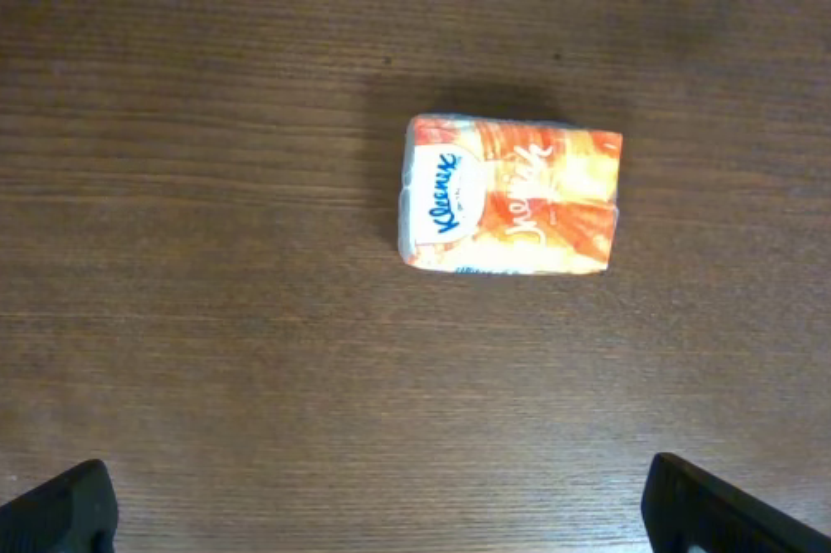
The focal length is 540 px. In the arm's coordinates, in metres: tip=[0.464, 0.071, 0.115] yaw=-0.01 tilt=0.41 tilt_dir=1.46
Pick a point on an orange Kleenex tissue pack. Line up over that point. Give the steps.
Orange Kleenex tissue pack: pixel (508, 197)
Where the gripper would land: (368, 366)
Gap right in the picture ≈ 0.048 m
Gap up in the picture ≈ 0.064 m
Picture right, in the arm's axes = (cos(yaw), sin(yaw)) = (cos(-0.01), sin(-0.01)) = (1.000, -0.010)
Picture up, in the arm's axes = (-sin(yaw), cos(yaw)) = (0.010, 1.000)
Move = gap right × picture right + gap up × picture up = 0.048 × (1.000, -0.010) + 0.064 × (0.010, 1.000) = (0.049, 0.064) m
Target = tip + move = (0.464, 0.071) + (0.049, 0.064) = (0.513, 0.135) m
Length of the move = √(0.049² + 0.064²) = 0.081 m
Already lined up (within 0.02 m)? 0.081 ≥ 0.02, so no
